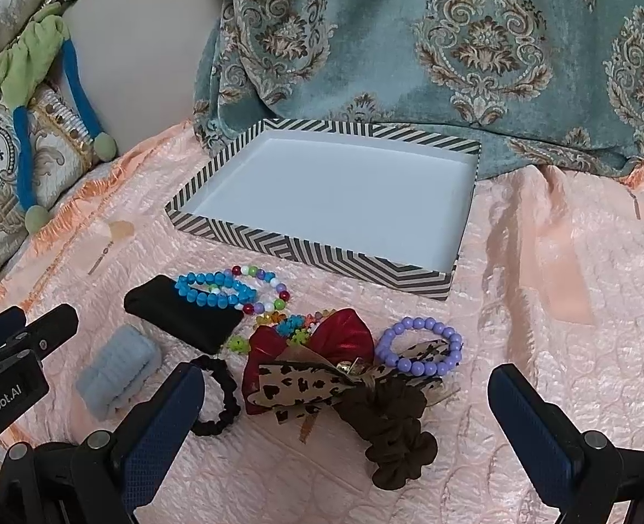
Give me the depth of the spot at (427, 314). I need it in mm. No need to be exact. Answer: about 265 mm
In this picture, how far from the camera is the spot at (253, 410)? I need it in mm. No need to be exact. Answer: about 220 mm
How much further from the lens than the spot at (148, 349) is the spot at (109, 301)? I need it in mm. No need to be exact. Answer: about 71 mm
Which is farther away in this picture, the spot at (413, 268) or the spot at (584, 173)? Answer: the spot at (584, 173)
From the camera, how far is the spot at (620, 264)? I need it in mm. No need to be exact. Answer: about 257 mm
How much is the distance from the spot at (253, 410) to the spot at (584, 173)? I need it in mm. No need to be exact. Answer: about 497 mm
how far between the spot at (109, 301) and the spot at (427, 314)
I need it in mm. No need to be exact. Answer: about 317 mm
